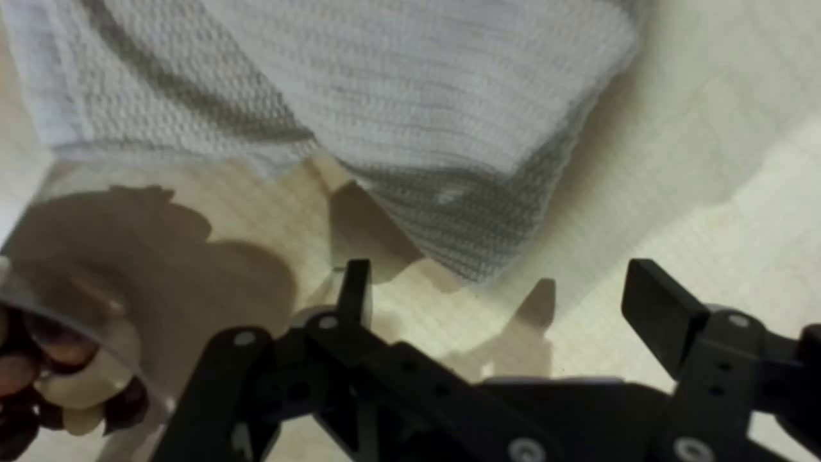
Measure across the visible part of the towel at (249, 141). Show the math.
Physical span ≈ 14.3 cm
Edges: (42, 141), (575, 141)
Span in pixels = 575 - 42 = 533 px
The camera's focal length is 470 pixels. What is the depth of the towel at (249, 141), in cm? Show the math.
Depth = focal length · physical span / span in pixels = 470 · 14.3 / 533 = 12.6 cm
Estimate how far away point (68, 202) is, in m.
0.141
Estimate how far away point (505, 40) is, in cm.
12.3
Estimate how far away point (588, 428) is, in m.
0.085
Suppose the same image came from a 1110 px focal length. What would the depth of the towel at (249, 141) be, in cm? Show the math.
Depth = focal length · physical span / span in pixels = 1110 · 14.3 / 533 = 29.8 cm
